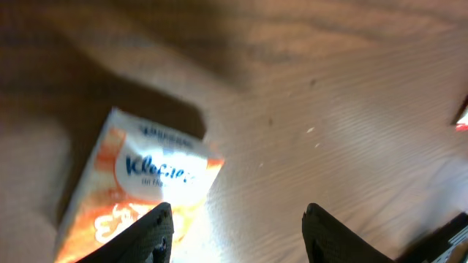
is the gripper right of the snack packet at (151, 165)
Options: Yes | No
Yes
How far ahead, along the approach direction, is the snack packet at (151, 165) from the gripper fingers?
0.014 m
